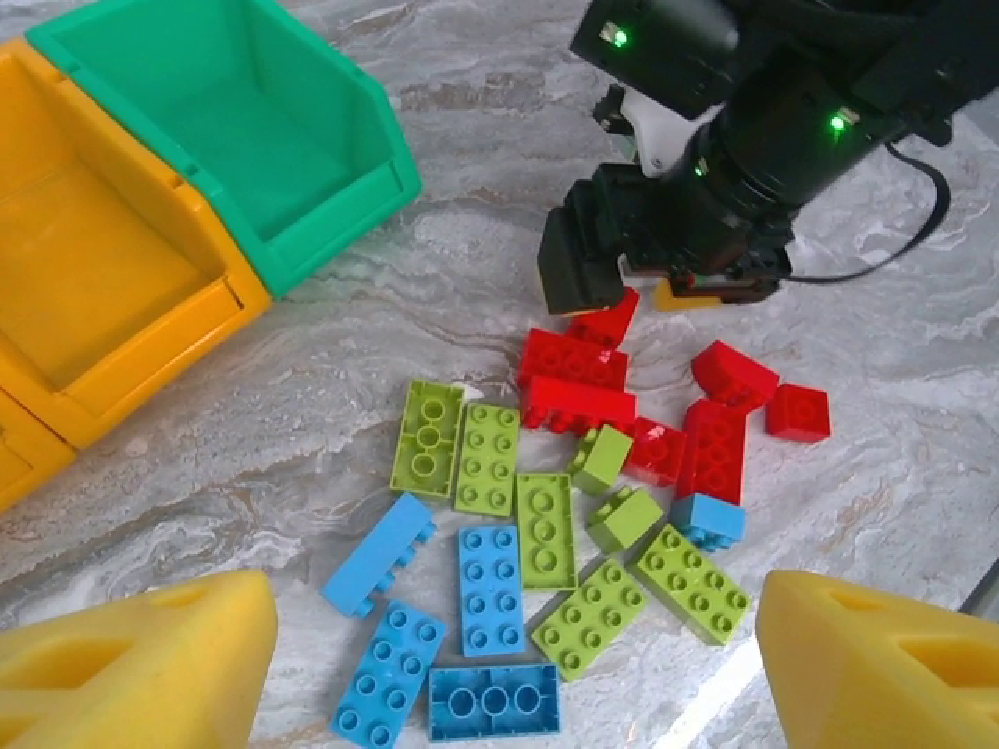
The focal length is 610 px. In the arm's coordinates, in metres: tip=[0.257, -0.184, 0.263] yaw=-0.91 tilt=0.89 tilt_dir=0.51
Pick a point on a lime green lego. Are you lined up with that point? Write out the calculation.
Lime green lego: at (598, 612)
Where the gripper would land if lowered vertically: (427, 640)
Offset right in the picture ≈ 0.092 m
Offset up in the picture ≈ 0.016 m
Picture right, in the arm's axes = (cos(yaw), sin(yaw)) = (cos(-0.91), sin(-0.91)) = (0.614, -0.790)
Picture up, in the arm's axes = (-sin(yaw), cos(yaw)) = (0.790, 0.614)
Move = offset right * picture right + offset up * picture up = 0.092 * (0.614, -0.790) + 0.016 * (0.790, 0.614) = (0.069, -0.063) m
Goal = tip + move = (0.257, -0.184) + (0.069, -0.063) = (0.326, -0.247) m
Distance to move = sqrt(0.069^2 + (-0.063)^2) = 0.093 m
Lined up (within 0.02 m)? 0.093 >= 0.02, so no
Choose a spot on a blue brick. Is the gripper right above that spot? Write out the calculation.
Blue brick: at (386, 550)
Where the gripper would land if lowered vertically: (427, 640)
Offset right in the picture ≈ -0.023 m
Offset up in the picture ≈ 0.041 m
Picture right, in the arm's axes = (cos(yaw), sin(yaw)) = (cos(-0.91), sin(-0.91)) = (0.614, -0.790)
Picture up, in the arm's axes = (-sin(yaw), cos(yaw)) = (0.790, 0.614)
Move = offset right * picture right + offset up * picture up = -0.023 * (0.614, -0.790) + 0.041 * (0.790, 0.614) = (0.018, 0.043) m
Goal = tip + move = (0.257, -0.184) + (0.018, 0.043) = (0.275, -0.141) m
Distance to move = sqrt(0.018^2 + 0.043^2) = 0.047 m
Lined up (within 0.02 m)? 0.047 >= 0.02, so no
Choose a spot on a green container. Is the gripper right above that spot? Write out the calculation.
Green container: at (275, 125)
Where the gripper would land if lowered vertically: (427, 640)
Offset right in the picture ≈ -0.123 m
Offset up in the picture ≈ 0.324 m
Picture right, in the arm's axes = (cos(yaw), sin(yaw)) = (cos(-0.91), sin(-0.91)) = (0.614, -0.790)
Picture up, in the arm's axes = (-sin(yaw), cos(yaw)) = (0.790, 0.614)
Move = offset right * picture right + offset up * picture up = -0.123 * (0.614, -0.790) + 0.324 * (0.790, 0.614) = (0.180, 0.296) m
Goal = tip + move = (0.257, -0.184) + (0.180, 0.296) = (0.437, 0.112) m
Distance to move = sqrt(0.180^2 + 0.296^2) = 0.346 m
Lined up (within 0.02 m)? 0.346 >= 0.02, so no
